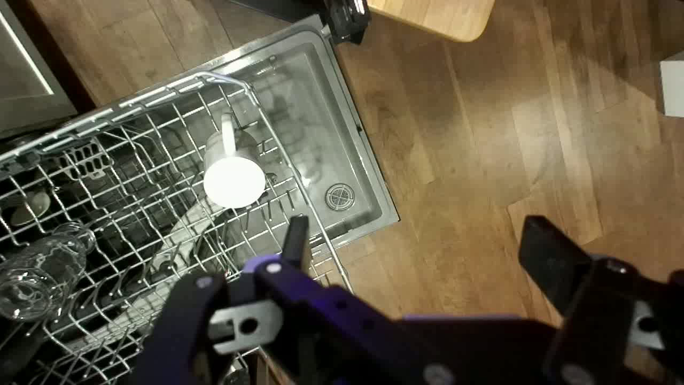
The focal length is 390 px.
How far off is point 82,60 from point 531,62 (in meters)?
1.37

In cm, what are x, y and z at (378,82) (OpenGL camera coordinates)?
(10.7, 35.0, -123.7)

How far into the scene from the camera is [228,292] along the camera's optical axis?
11.2 cm

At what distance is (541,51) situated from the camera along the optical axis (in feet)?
4.33

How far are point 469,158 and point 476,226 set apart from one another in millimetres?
263

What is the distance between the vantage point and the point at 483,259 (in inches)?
59.00

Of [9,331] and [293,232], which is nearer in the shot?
[293,232]

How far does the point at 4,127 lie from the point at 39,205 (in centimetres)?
15.0

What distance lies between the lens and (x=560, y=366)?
72mm

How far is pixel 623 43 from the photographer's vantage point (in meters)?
1.36

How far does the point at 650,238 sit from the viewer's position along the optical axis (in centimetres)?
164.9

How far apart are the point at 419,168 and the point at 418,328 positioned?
128.5cm

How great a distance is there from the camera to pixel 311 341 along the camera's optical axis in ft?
0.31

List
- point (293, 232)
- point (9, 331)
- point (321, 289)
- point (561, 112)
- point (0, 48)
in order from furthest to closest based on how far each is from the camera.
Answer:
point (561, 112), point (0, 48), point (9, 331), point (293, 232), point (321, 289)

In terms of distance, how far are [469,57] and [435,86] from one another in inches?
5.77

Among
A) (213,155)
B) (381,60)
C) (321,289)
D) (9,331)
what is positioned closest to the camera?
(321,289)

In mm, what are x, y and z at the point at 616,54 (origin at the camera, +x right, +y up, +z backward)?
(952, 485, -1373)

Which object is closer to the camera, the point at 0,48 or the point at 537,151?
the point at 0,48

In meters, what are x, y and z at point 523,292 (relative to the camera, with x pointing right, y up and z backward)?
(0.725, -0.401, -1.584)

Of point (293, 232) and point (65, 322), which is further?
point (65, 322)

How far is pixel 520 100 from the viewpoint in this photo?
1.36 metres

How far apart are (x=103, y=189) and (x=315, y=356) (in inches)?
33.82

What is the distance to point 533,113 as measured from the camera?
4.539 ft
